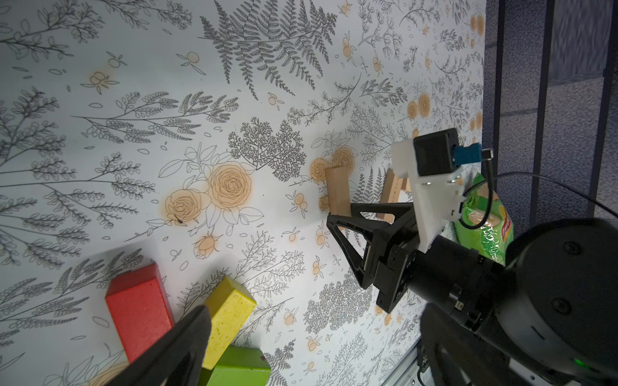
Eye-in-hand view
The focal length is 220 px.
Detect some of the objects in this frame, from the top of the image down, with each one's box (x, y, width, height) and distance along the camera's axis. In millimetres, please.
1. green plastic bag: [454, 173, 60, 92]; 446 mm
2. red block: [106, 264, 68, 99]; 149 mm
3. yellow block: [202, 276, 54, 94]; 185 mm

